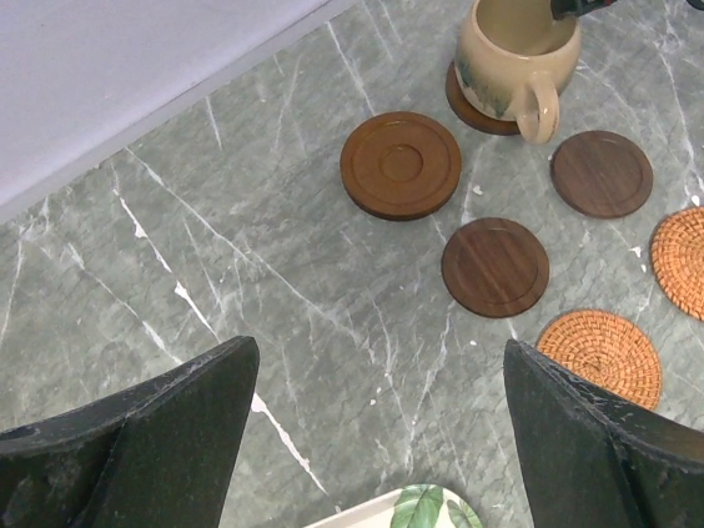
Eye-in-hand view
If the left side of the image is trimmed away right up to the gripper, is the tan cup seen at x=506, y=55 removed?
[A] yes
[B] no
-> [B] no
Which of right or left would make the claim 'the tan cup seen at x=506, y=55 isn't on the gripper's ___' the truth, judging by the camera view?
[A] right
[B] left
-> [B] left
